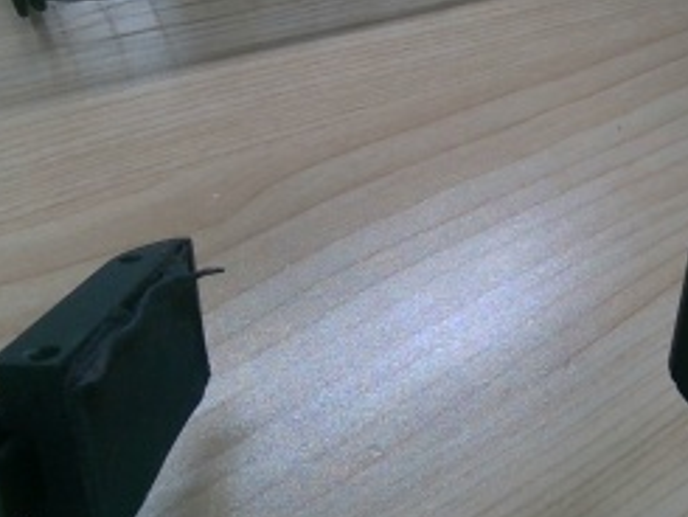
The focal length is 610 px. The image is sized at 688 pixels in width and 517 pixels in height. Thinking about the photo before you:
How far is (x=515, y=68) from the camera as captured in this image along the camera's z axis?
19.4 cm

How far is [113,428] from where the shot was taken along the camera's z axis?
7.7 cm

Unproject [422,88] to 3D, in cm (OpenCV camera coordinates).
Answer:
(2.4, -5.1, 18.4)

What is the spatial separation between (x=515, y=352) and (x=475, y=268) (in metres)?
0.024

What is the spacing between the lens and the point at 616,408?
0.133 metres

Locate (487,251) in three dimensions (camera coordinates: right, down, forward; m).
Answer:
(0.037, -0.002, 0.154)

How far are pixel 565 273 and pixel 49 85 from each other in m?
0.144

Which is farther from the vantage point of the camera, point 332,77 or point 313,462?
point 332,77

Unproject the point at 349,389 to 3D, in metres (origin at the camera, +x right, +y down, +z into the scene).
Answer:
(0.001, 0.028, 0.131)

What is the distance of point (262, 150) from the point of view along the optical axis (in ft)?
0.542

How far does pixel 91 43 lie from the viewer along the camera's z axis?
181mm

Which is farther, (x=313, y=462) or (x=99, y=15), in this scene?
(x=99, y=15)

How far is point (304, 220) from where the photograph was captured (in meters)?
0.154

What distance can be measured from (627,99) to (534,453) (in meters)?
0.124

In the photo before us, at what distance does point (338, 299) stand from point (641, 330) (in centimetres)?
7.6

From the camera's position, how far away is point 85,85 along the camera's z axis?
0.564 ft

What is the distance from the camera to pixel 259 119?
0.562 feet

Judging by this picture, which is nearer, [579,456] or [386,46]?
[579,456]

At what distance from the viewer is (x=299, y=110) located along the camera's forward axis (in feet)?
0.572

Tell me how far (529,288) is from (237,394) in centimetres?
7.4
